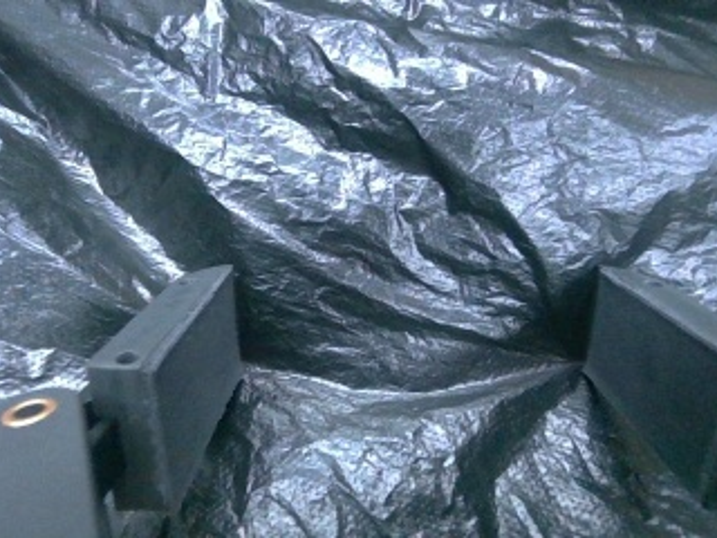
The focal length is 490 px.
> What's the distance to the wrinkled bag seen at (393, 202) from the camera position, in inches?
4.2 in
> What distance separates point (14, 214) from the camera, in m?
0.110 m
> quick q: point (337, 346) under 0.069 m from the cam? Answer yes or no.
No
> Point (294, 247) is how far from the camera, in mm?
104 mm
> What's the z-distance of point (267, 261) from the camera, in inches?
4.0 in
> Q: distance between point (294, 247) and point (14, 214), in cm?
6.5 cm
